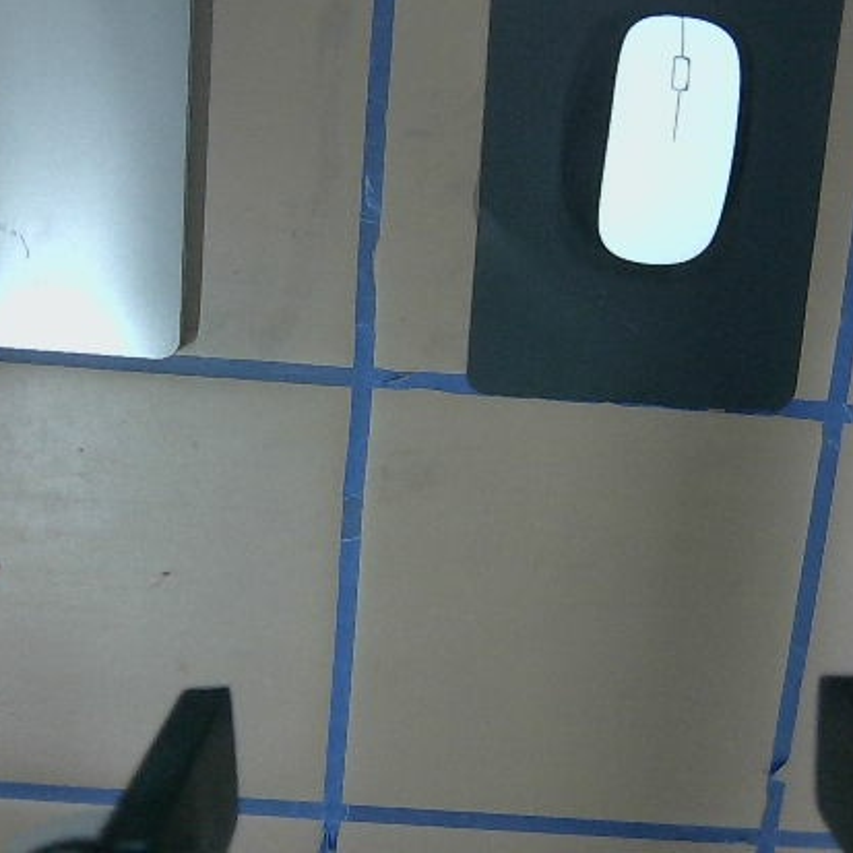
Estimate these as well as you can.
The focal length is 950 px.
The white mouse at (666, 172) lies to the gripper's right.
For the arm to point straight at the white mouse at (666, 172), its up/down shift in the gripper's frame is 12 cm up.
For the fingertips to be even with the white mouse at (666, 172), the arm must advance 29 cm.
